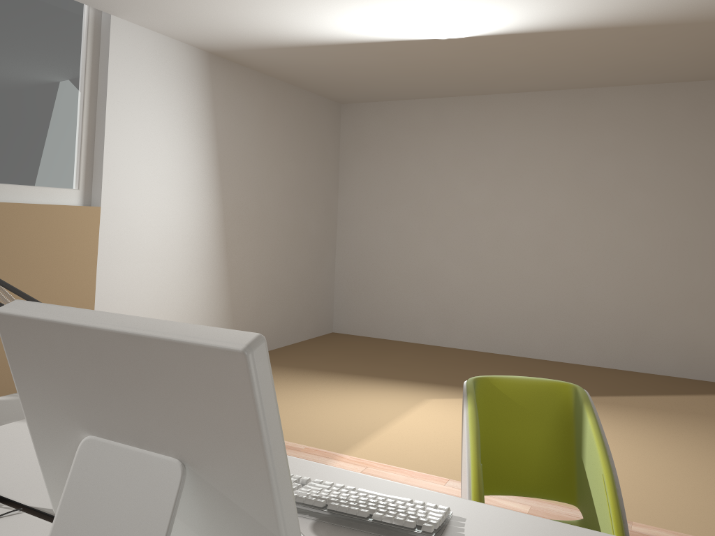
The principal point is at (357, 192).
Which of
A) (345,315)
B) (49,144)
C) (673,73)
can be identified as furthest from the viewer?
(345,315)

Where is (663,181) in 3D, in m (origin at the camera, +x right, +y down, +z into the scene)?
(2.77, -0.09, 5.57)

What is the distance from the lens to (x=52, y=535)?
0.84 m

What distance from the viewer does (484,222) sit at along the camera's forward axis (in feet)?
20.7

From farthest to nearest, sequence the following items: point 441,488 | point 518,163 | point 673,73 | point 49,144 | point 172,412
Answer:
point 518,163 > point 673,73 > point 49,144 > point 441,488 > point 172,412

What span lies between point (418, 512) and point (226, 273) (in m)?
4.36

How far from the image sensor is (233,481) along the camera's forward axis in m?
0.77

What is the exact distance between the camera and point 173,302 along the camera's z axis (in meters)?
4.78

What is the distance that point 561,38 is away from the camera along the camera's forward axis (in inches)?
173

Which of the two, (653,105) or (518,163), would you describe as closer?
(653,105)

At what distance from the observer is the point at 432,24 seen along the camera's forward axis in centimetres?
418

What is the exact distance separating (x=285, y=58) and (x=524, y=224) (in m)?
2.84

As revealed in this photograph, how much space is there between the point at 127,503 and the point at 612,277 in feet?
18.4

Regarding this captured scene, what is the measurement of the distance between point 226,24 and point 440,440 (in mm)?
3092

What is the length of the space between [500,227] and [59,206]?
4077mm

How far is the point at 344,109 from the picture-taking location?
23.4ft

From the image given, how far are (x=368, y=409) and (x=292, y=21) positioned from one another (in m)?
2.70

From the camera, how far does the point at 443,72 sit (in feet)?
18.0

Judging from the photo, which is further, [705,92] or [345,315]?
[345,315]

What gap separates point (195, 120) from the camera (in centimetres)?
497

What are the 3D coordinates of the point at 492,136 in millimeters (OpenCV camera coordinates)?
(1387, -571, 6308)

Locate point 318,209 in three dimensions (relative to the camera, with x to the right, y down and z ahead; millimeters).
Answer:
(-423, 185, 6707)

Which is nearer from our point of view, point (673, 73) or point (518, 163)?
point (673, 73)
